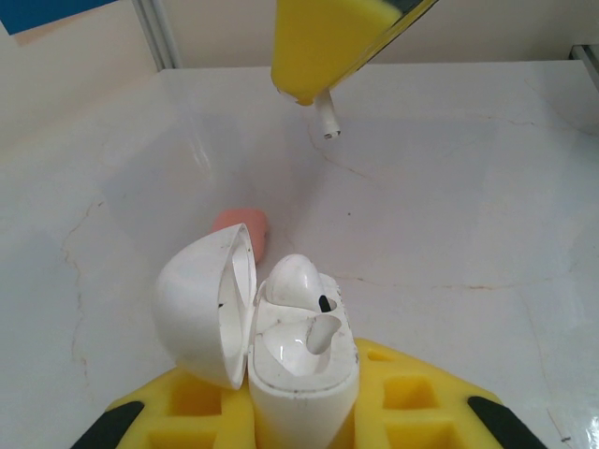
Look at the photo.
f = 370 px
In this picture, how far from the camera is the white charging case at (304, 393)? Around 5.8 centimeters.
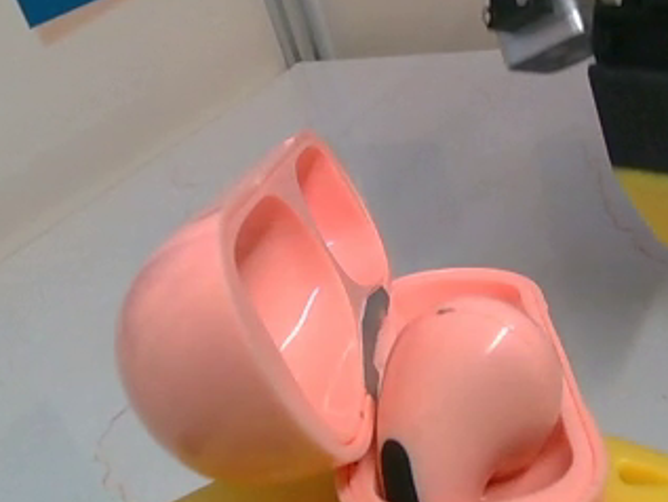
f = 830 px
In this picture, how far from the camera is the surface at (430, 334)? Around 7.7 centimeters.
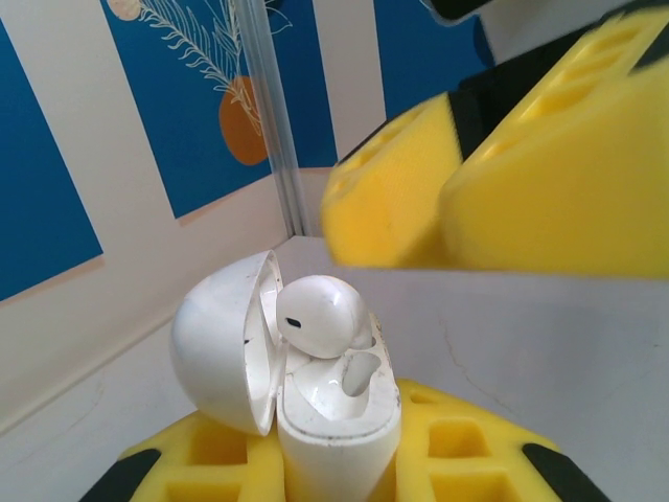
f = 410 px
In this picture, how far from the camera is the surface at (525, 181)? Around 6.2 centimeters.
